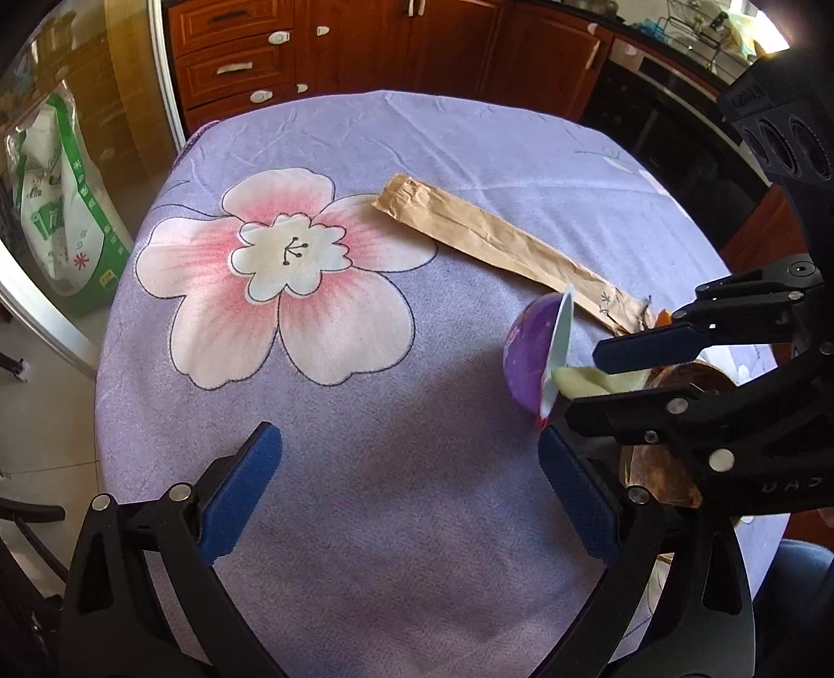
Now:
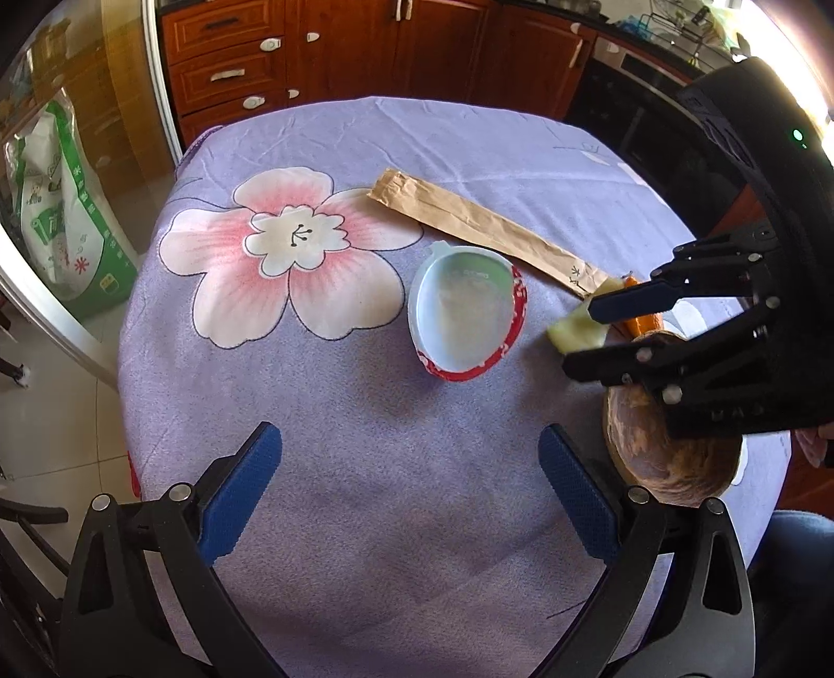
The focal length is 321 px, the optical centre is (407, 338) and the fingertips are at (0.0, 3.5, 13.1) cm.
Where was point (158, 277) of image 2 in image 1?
[135, 299]
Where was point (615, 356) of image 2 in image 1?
[638, 406]
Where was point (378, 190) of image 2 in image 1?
[385, 199]
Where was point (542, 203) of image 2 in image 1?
[568, 215]
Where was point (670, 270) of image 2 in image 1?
[695, 312]
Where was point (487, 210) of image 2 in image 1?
[509, 225]
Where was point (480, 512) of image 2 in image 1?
[491, 584]
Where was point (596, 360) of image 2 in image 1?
[613, 410]
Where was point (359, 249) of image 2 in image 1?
[362, 270]
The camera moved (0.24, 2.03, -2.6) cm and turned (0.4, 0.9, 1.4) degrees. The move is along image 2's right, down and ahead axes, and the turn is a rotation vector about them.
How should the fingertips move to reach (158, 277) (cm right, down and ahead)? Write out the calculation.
In image 1: (135, 299)
Lens distortion: too large to triangulate
Depth by eye ≈ 15.0 cm
Right of the camera ≈ -15.2 cm
Down from the camera ≈ -3.7 cm
From the fingertips = (right, down, depth) - fingertips = (-15.2, -3.7, 15.0) - (0.0, 3.5, 13.1) = (-15.2, -7.2, 1.9) cm
Is that point where the fingertips would close? no
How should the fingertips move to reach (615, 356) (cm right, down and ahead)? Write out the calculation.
In image 1: (638, 406)
Lens distortion: too large to triangulate
Depth by eye ≈ 11.7 cm
Right of the camera ≈ 9.0 cm
Down from the camera ≈ 0.8 cm
From the fingertips = (right, down, depth) - fingertips = (9.0, 0.8, 11.7) - (0.0, 3.5, 13.1) = (9.0, -2.7, -1.4) cm
Is that point where the fingertips would close? no
